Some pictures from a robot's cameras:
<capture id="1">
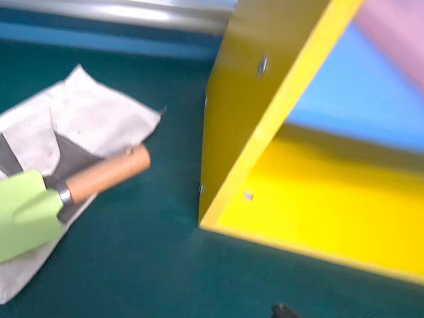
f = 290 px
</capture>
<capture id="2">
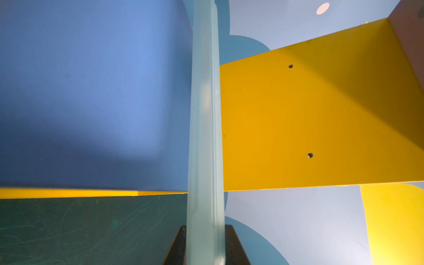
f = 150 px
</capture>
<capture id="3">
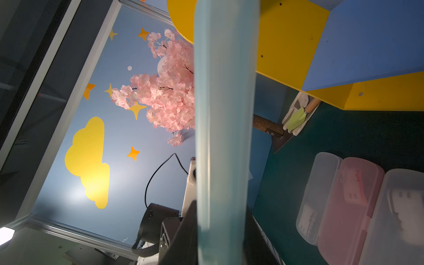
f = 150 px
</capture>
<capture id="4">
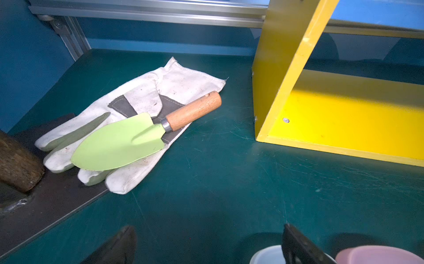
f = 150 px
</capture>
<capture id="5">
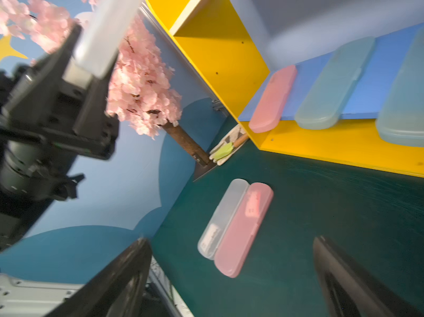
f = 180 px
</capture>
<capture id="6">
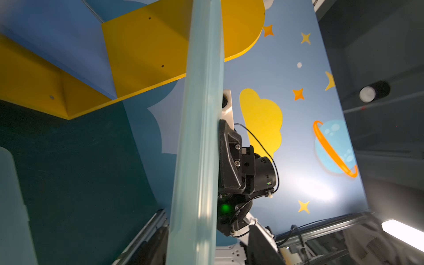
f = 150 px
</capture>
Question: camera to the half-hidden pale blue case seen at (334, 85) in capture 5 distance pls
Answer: 303 mm from the camera.

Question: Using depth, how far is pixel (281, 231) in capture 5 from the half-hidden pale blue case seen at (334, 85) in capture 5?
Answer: Close to 295 mm.

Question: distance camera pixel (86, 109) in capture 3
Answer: Estimated at 723 mm.

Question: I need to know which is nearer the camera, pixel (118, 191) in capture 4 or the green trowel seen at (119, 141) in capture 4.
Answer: Looks like pixel (118, 191) in capture 4.

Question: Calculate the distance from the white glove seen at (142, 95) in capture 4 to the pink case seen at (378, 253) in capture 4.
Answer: I'd say 318 mm.

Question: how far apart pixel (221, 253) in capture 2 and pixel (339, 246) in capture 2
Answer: roughly 592 mm

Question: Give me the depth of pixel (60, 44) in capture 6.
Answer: Estimated at 240 mm.

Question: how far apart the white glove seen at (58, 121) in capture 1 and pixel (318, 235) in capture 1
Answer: It comes to 272 mm.

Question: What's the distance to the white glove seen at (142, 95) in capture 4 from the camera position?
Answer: Around 232 mm.

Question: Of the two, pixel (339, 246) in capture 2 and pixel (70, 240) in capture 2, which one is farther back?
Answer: Pixel (339, 246) in capture 2 lies farther out.

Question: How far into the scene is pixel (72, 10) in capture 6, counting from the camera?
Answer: 291 mm.

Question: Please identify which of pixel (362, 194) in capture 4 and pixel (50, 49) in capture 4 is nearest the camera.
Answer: Going with pixel (362, 194) in capture 4.

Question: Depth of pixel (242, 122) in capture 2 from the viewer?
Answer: Close to 223 mm.

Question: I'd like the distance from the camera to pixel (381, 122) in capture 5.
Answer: It's about 206 mm away.

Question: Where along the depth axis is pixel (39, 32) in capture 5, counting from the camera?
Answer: Close to 401 mm.

